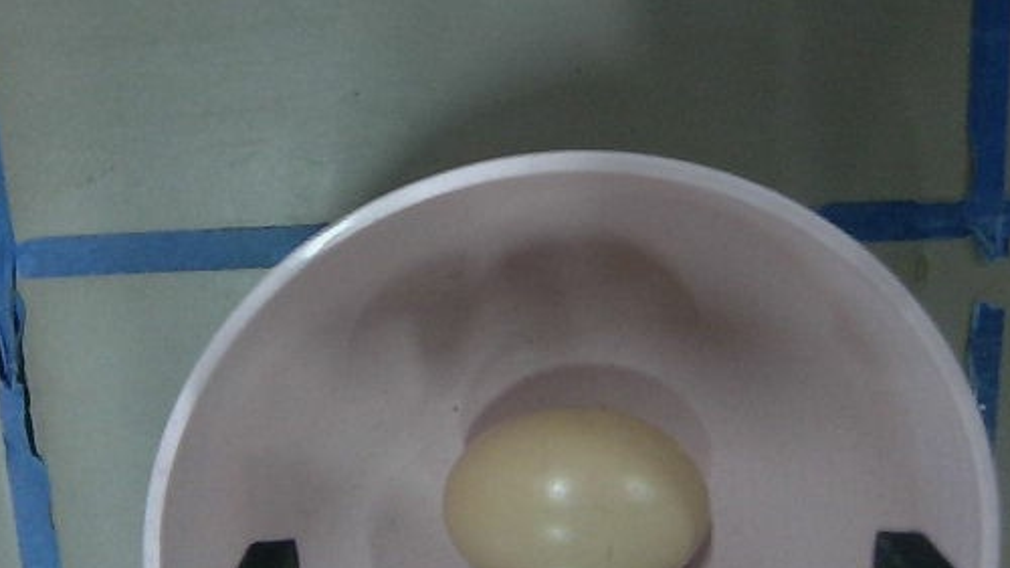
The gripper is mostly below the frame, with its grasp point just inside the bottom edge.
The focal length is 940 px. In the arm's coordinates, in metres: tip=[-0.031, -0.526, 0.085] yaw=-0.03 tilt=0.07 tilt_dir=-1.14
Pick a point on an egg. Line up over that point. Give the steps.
Egg: pixel (574, 506)
Going straight down, the gripper lands at: (562, 474)
Offset right in the picture: about 0.002 m
Offset up in the picture: about -0.006 m
Picture right, in the arm's axes = (cos(yaw), sin(yaw)) = (cos(-0.03), sin(-0.03)) = (1.000, -0.030)
Picture up, in the arm's axes = (-sin(yaw), cos(yaw)) = (0.030, 1.000)
Move = offset right * picture right + offset up * picture up = 0.002 * (1.000, -0.030) + (-0.006) * (0.030, 1.000) = (0.002, -0.006) m
Goal = tip + move = (-0.031, -0.526) + (0.002, -0.006) = (-0.029, -0.532) m
Length of the move = sqrt(0.002^2 + (-0.006)^2) = 0.006 m
Lined up before moving (within 0.02 m)? 0.006 < 0.02, so yes
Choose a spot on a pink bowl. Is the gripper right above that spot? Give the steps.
Pink bowl: pixel (665, 292)
Going straight down, the gripper lands at: (562, 474)
Offset right in the picture: about 0.025 m
Offset up in the picture: about 0.033 m
Picture right, in the arm's axes = (cos(yaw), sin(yaw)) = (cos(-0.03), sin(-0.03)) = (1.000, -0.030)
Picture up, in the arm's axes = (-sin(yaw), cos(yaw)) = (0.030, 1.000)
Move = offset right * picture right + offset up * picture up = 0.025 * (1.000, -0.030) + 0.033 * (0.030, 1.000) = (0.026, 0.032) m
Goal = tip + move = (-0.031, -0.526) + (0.026, 0.032) = (-0.005, -0.494) m
Length of the move = sqrt(0.026^2 + 0.032^2) = 0.041 m
Lined up (within 0.02 m)? 0.041 >= 0.02, so no
